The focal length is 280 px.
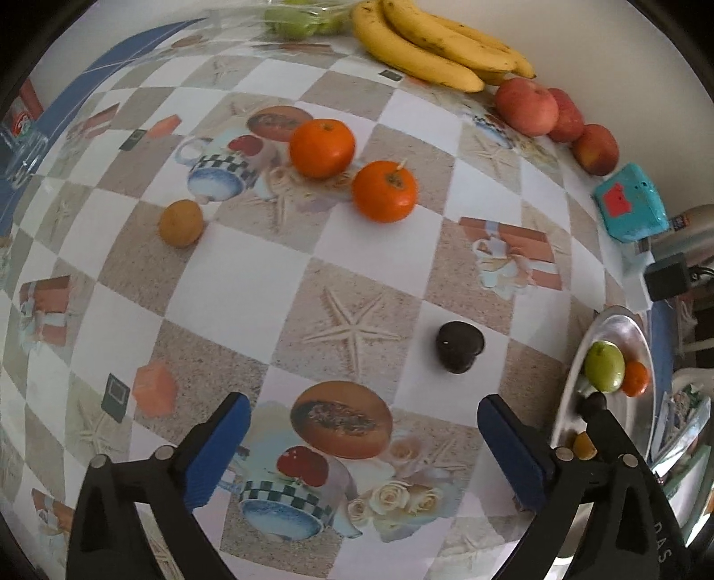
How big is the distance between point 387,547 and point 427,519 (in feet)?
0.100

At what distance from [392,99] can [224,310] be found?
213mm

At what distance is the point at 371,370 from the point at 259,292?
71 mm

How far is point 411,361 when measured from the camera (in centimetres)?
14.6

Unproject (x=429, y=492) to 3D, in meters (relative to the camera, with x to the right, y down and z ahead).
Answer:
(0.040, 0.104, 0.133)

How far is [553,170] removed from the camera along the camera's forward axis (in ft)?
0.707

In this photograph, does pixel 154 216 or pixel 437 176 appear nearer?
pixel 154 216

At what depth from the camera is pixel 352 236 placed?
0.153 metres

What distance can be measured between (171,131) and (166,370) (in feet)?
0.596

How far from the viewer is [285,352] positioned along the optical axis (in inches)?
5.24

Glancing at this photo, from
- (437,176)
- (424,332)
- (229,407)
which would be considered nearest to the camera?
(229,407)

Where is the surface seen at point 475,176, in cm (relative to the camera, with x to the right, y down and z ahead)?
(8.9, -10.8, 18.1)

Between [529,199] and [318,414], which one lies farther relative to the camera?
[529,199]

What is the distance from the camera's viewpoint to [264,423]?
0.124 m

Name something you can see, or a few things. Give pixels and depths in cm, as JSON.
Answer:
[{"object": "dark plum", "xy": [460, 347], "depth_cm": 13.1}, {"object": "small brown fruit", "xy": [181, 222], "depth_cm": 11.3}]

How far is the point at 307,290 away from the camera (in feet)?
0.464

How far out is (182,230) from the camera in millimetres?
115

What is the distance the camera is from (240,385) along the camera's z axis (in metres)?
0.125
